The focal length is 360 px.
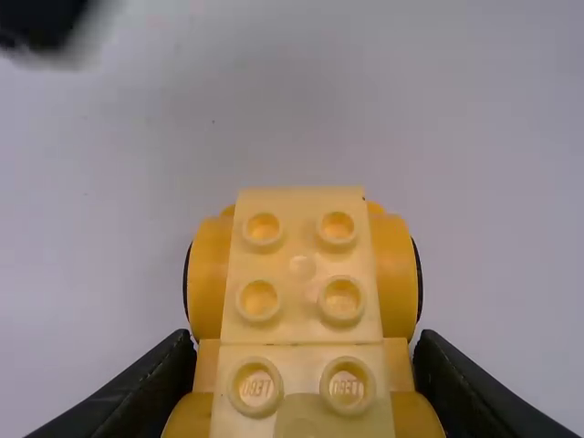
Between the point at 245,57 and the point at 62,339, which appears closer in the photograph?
the point at 62,339

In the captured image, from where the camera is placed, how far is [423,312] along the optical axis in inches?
4.34

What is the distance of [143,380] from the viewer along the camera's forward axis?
2.46 inches

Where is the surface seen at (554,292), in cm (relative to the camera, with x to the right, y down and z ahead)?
(7.9, 2.2, 10.9)

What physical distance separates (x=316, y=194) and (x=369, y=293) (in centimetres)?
2.6

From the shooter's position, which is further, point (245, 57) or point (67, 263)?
point (245, 57)

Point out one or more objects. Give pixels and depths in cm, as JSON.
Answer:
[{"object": "yellow car", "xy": [305, 315], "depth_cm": 6.8}]

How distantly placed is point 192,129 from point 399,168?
96 mm

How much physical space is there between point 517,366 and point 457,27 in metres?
0.169

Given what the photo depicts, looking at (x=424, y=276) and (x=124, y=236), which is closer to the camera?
(x=424, y=276)

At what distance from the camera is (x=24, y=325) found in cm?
12.3

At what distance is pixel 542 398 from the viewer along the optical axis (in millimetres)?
95

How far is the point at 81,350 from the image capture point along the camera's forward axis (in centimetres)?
11.6

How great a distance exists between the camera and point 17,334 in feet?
0.400

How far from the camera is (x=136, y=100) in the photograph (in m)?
0.184

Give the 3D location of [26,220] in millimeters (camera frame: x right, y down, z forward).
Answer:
(-116, -1, 149)

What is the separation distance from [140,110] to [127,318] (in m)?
0.109

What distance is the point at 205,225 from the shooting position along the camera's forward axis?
0.288ft
